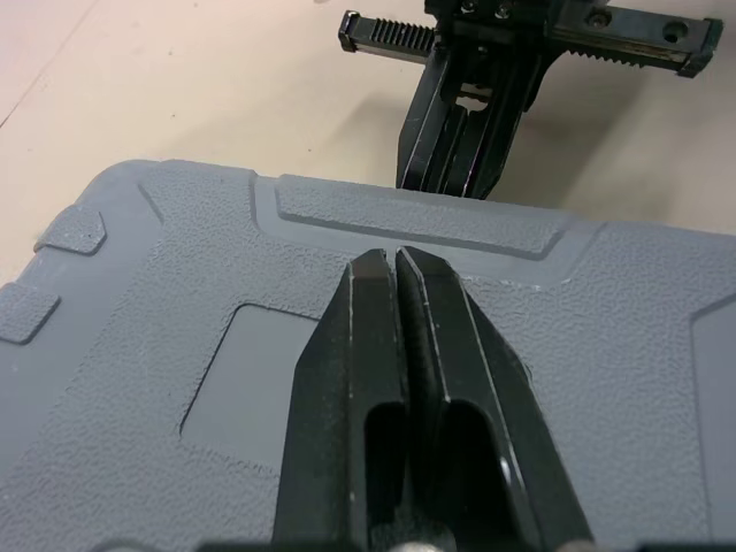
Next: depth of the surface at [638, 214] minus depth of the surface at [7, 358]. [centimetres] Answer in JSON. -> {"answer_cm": 3.9}
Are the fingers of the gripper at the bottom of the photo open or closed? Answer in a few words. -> Closed, or very nearly so.
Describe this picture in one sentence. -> Black gripper fingers are held over a grey, textured plastic surface with raised and recessed panels, with another black gripper beyond it on a pale surface.
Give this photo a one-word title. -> Grippers
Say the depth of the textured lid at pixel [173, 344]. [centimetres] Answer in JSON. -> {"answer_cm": 10.1}
